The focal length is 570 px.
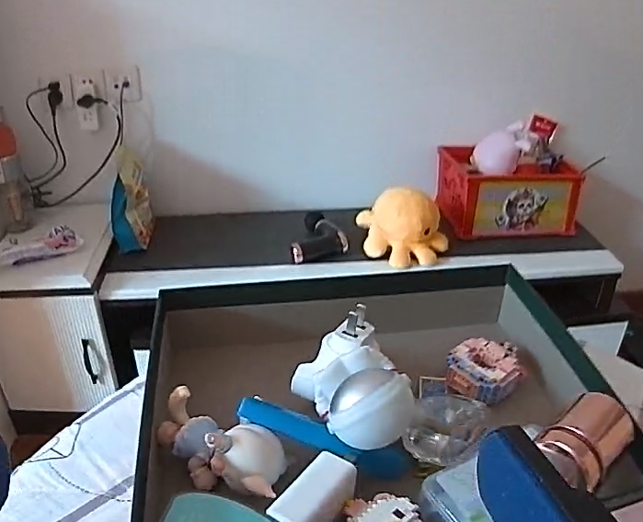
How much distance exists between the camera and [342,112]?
4.443ft

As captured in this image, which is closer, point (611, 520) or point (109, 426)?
point (611, 520)

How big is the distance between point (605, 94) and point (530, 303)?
1299mm

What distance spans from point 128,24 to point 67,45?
157 mm

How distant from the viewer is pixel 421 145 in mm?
1420

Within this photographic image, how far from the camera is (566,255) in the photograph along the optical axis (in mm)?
1255

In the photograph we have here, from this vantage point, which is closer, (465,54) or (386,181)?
(465,54)

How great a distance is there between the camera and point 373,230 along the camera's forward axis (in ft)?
4.031

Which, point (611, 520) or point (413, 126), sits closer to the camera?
point (611, 520)

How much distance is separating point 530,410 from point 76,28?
124.6 centimetres

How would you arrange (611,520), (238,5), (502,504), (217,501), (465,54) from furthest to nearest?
1. (465,54)
2. (238,5)
3. (217,501)
4. (502,504)
5. (611,520)

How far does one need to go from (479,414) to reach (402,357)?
12.6 centimetres

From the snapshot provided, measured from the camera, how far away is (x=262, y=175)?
139.9 cm

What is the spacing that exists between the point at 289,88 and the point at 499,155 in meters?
0.523

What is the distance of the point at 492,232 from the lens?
1.316 meters

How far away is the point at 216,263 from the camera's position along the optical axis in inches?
46.87

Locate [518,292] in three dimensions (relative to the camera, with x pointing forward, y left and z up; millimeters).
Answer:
(431, -157, -24)

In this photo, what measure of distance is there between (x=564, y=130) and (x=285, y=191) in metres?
0.797

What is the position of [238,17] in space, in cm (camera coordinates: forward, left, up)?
(121.3, 17.8, 56.4)

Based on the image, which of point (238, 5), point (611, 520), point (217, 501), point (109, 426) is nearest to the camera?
point (611, 520)

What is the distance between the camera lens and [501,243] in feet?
4.236

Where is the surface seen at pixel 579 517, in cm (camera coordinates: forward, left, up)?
(7.9, -4.4, -4.1)

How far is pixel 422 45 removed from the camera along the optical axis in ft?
4.272
